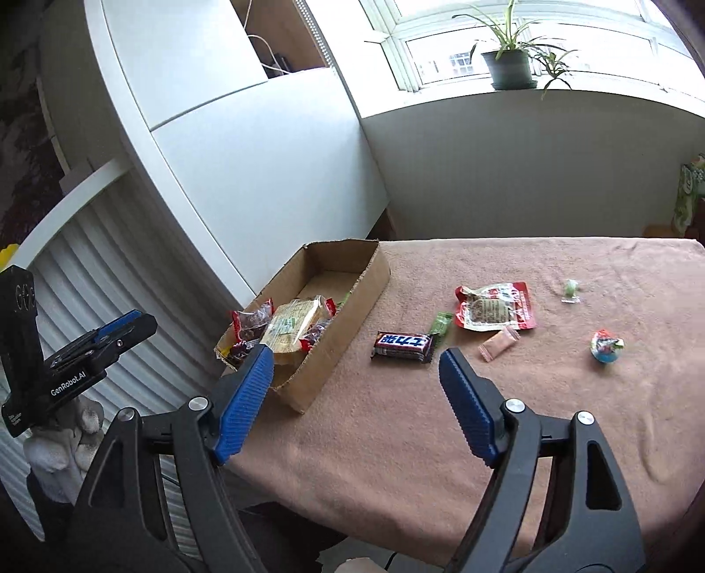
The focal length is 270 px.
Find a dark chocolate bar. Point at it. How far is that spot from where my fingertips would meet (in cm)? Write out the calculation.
Where the fingertips would meet: at (355, 353), depth ~ 12.9 cm
Dark chocolate bar: at (412, 347), depth ~ 29.7 cm
Ahead = object depth - fingertip depth = 29.7 - 12.9 = 16.8 cm
Right of the fingertips ~ 6.6 cm
Down from the fingertips ~ 4.1 cm
Straight-line distance = sqrt(ahead**2 + right**2 + down**2) = sqrt(16.8**2 + 6.6**2 + 4.1**2) = 18.5 cm
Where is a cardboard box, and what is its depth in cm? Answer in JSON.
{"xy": [334, 269], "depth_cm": 49.6}
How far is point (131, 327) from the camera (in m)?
0.15
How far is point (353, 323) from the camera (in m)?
0.35
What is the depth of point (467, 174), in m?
0.75
